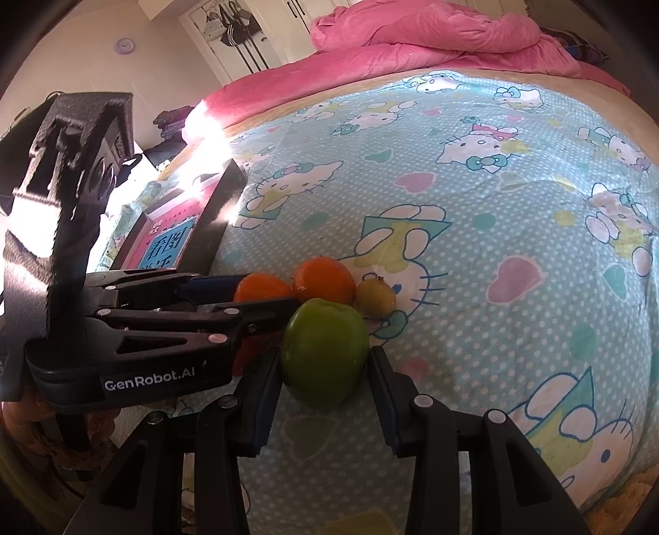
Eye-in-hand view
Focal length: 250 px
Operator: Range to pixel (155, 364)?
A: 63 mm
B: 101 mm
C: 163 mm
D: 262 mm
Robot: A
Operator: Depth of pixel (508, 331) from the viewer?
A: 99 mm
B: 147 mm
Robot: A
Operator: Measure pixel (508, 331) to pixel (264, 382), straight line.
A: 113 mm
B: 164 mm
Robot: A
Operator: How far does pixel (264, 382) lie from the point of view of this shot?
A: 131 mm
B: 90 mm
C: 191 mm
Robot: B
